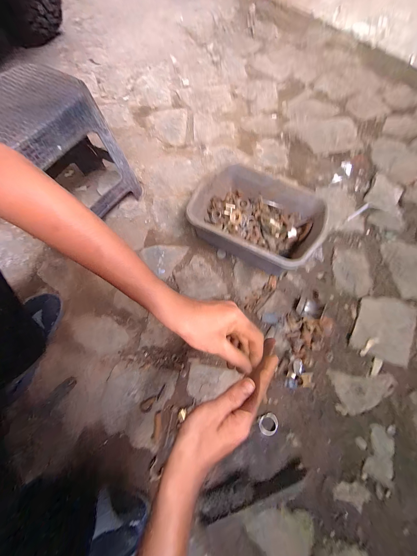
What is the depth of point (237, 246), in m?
0.509
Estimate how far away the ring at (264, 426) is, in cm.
46.0
